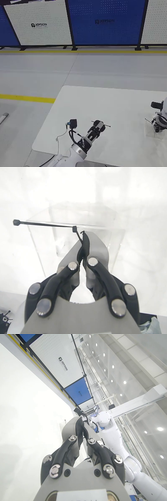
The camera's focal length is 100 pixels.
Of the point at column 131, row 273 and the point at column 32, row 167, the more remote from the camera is the point at column 131, row 273.
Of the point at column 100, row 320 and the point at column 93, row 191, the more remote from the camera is the point at column 93, row 191.
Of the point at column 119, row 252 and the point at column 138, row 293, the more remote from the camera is the point at column 138, row 293.
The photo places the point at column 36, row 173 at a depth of 96 mm.
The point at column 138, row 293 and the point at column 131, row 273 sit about 70 mm from each other.
